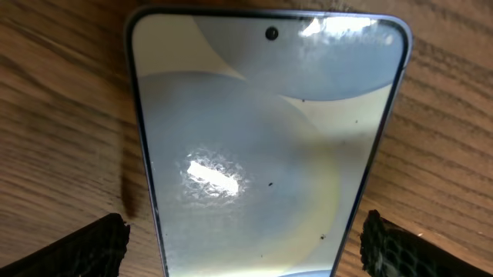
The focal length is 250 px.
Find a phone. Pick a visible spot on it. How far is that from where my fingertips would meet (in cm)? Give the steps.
Where the fingertips would meet: at (244, 227), depth ≈ 9.5 cm
Phone: at (266, 85), depth ≈ 7.1 cm
Ahead = object depth - fingertip depth = 7.1 - 9.5 = -2.4 cm
Right of the fingertips ≈ 0.6 cm
Down from the fingertips ≈ -4.9 cm
Straight-line distance = √(ahead² + right² + down²) = √((-2.4)² + 0.6² + (-4.9)²) = 5.5 cm
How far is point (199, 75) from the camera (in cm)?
6.8
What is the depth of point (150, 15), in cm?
6.2
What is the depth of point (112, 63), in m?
0.075
